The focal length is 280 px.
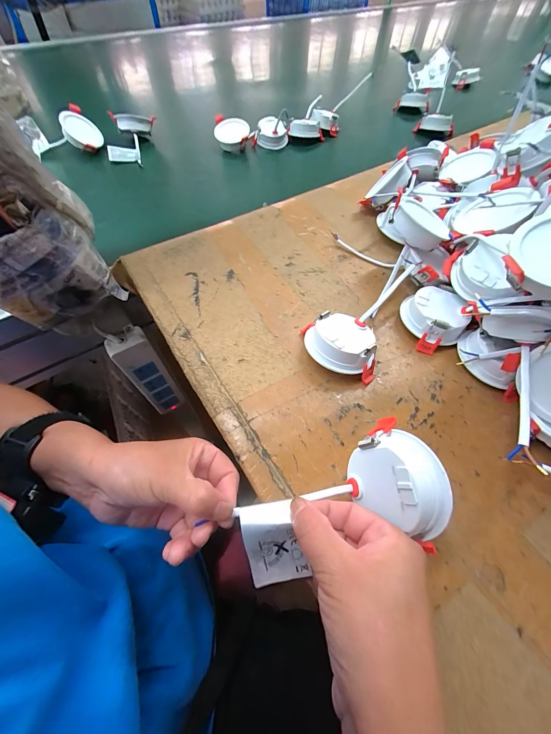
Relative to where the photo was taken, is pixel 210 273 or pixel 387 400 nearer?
pixel 387 400

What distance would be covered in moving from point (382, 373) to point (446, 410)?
68mm

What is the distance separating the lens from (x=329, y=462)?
24.1 cm

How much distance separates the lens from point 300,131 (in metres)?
0.600

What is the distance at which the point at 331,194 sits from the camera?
0.460 meters

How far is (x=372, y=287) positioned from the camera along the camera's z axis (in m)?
0.356

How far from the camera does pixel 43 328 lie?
0.335 metres

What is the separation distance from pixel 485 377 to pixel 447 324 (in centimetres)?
6.3

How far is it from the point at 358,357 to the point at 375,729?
8.60 inches

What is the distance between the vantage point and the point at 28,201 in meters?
0.253

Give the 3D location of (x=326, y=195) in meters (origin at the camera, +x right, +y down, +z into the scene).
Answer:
(0.083, -0.281, 0.457)

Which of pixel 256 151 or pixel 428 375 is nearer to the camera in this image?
pixel 428 375

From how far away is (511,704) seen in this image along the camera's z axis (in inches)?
6.68

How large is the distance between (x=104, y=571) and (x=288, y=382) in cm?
21.7

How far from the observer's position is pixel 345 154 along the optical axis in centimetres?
64.7

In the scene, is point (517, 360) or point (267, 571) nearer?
point (267, 571)

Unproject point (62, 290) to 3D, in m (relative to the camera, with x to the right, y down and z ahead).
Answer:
(-0.229, -0.082, 0.300)

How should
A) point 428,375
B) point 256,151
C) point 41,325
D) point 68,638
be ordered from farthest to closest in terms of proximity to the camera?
point 256,151 > point 41,325 > point 428,375 > point 68,638

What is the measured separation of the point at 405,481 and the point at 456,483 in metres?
0.103

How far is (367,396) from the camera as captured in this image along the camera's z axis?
0.272 metres

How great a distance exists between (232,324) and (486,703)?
342 millimetres

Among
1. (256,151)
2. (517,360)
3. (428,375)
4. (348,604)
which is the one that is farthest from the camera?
(256,151)

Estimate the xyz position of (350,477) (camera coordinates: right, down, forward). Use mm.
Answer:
(57, 84, 213)
